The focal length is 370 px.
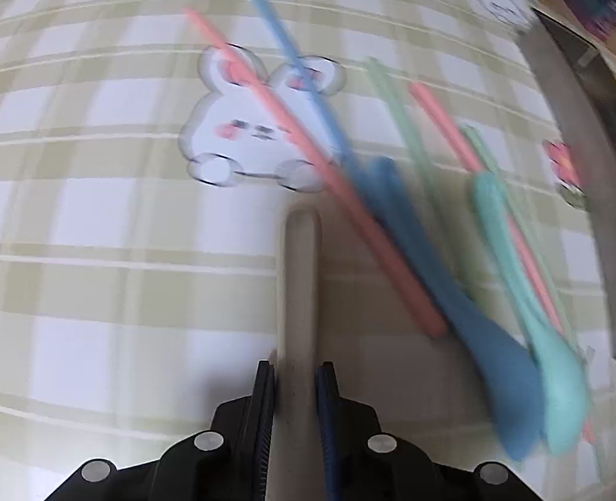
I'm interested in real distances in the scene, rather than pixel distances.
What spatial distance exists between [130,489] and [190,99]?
165mm

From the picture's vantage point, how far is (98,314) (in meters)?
0.12

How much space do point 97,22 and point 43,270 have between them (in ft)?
0.55

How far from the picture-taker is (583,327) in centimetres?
16.7

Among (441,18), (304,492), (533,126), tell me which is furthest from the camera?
(441,18)

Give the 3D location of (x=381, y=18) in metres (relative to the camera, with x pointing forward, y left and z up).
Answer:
(0.219, -0.052, 0.162)

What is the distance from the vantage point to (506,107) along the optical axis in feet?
0.70

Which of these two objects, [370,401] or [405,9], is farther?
[405,9]

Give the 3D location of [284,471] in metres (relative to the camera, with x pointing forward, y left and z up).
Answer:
(0.112, 0.008, -0.077)

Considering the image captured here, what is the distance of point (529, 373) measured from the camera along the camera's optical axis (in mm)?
128

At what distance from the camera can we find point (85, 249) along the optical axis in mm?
131

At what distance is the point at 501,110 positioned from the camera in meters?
0.21

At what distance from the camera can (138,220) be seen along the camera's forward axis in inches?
5.49

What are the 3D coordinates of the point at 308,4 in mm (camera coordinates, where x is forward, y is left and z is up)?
(211, -2, 167)

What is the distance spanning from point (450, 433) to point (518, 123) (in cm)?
19.7

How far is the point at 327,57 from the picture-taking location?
0.19 m

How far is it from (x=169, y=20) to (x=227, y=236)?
0.15m

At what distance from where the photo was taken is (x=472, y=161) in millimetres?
184

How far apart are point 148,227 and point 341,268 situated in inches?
3.14

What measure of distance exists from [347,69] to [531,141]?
0.13 metres

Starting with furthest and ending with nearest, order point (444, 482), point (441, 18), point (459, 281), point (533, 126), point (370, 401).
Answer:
point (441, 18)
point (533, 126)
point (459, 281)
point (370, 401)
point (444, 482)

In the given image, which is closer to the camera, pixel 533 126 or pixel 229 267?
pixel 229 267
